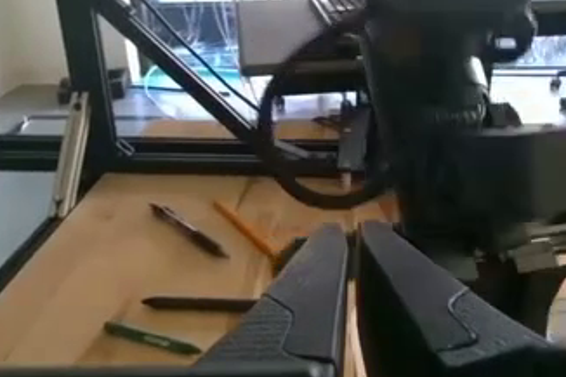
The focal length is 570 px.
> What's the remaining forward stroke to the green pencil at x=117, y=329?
Looking down the gripper's axis, the fingertips are behind the green pencil at x=117, y=329 by 27.7cm.
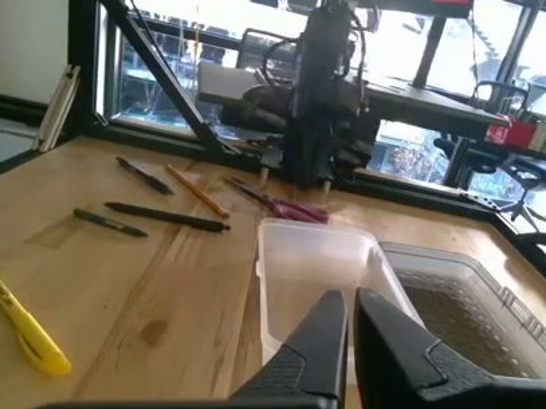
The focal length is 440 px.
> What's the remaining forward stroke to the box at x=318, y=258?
Looking down the gripper's axis, the fingertips are behind the box at x=318, y=258 by 36.8cm.
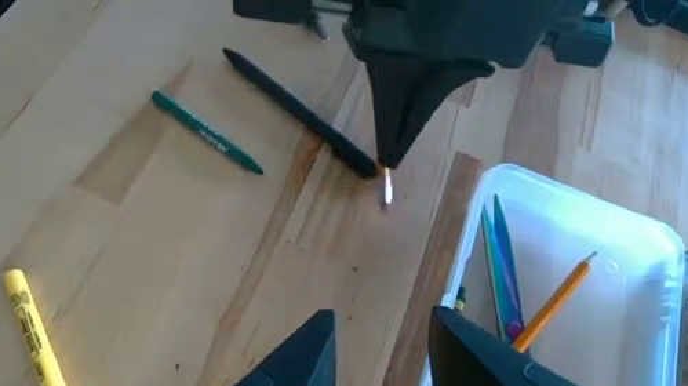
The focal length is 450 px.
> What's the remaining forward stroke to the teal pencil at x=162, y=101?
Looking down the gripper's axis, the fingertips are behind the teal pencil at x=162, y=101 by 20.8cm.
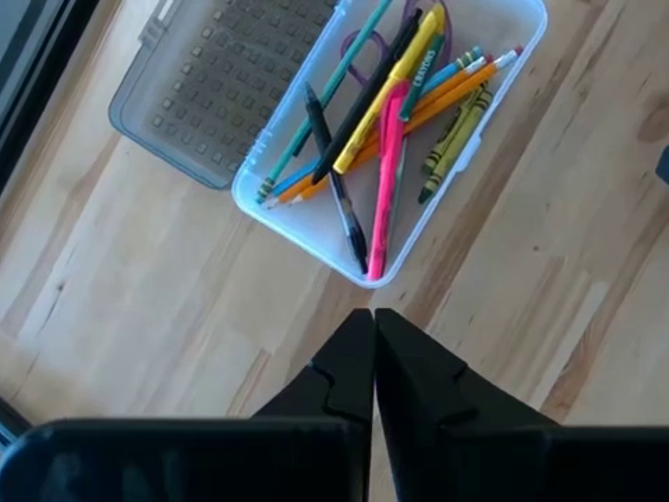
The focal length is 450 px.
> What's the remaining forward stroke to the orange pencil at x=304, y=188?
Looking down the gripper's axis, the fingertips are behind the orange pencil at x=304, y=188 by 23.4cm.
